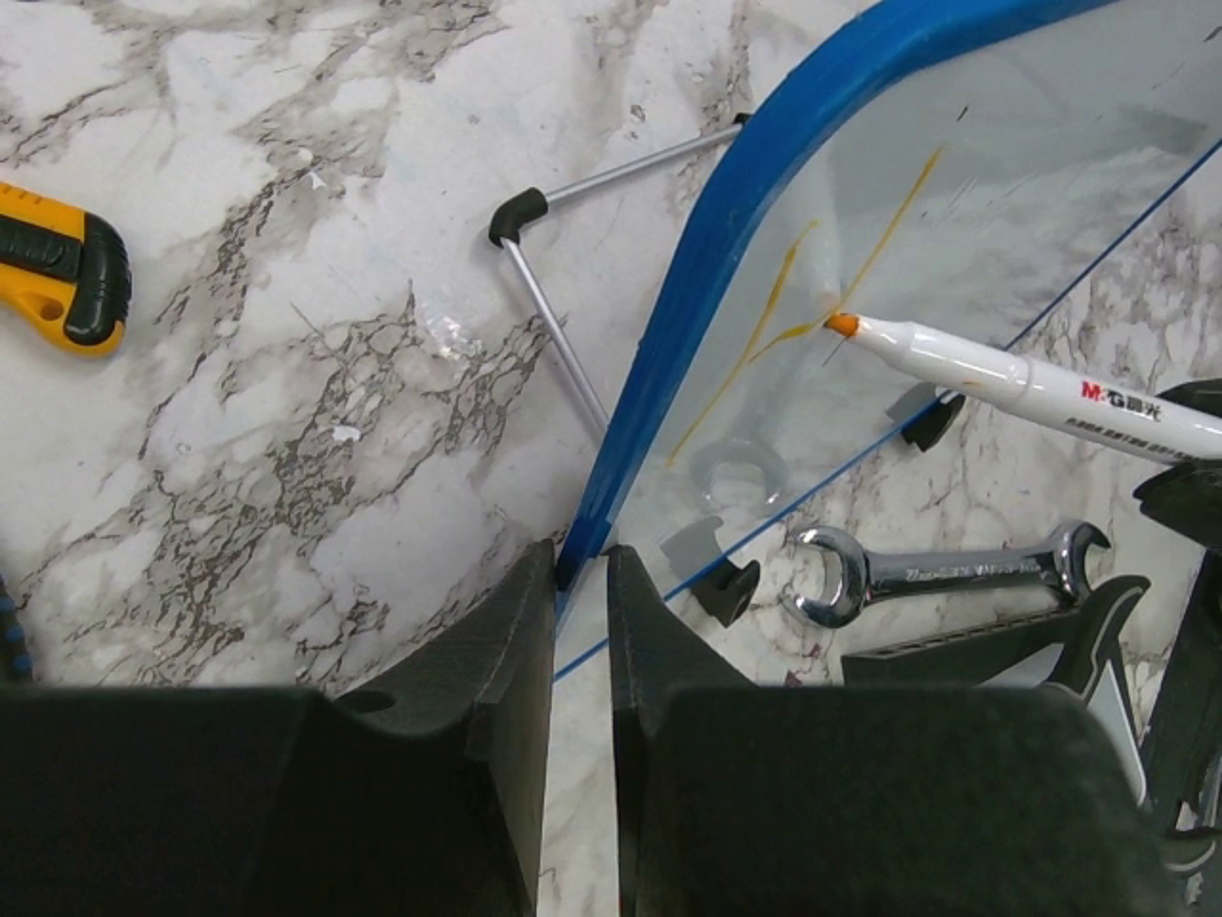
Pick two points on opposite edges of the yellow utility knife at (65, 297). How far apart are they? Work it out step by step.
Real size ≈ 3.9 cm
Edge pixels: (65, 205), (65, 348)
Size in pixels = 348 − 205 = 143 px
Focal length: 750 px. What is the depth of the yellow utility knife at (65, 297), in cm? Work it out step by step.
Distance from the camera = focal length × real size ÷ size in pixels = 750 × 3.9 ÷ 143 = 20.5 cm
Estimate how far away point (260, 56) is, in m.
0.246
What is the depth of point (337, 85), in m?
0.256
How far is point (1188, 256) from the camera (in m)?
0.515
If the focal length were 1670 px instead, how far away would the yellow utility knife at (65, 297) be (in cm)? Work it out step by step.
Distance from the camera = focal length × real size ÷ size in pixels = 1670 × 3.9 ÷ 143 = 45.5 cm
